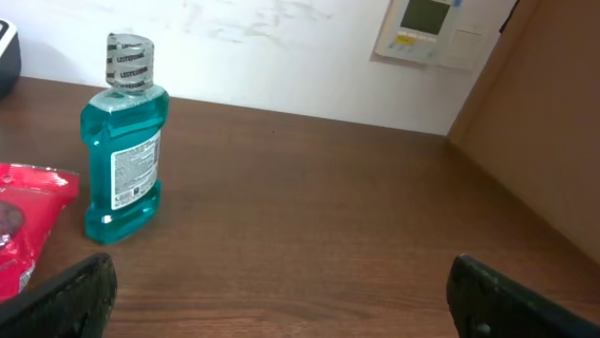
if the hand moves 30 centimetres straight ahead, does it still fall short of the red snack packet
Answer yes or no.
=> No.
In the photo, does the red snack packet appear to the left of the hand? Answer yes or no.
=> Yes.
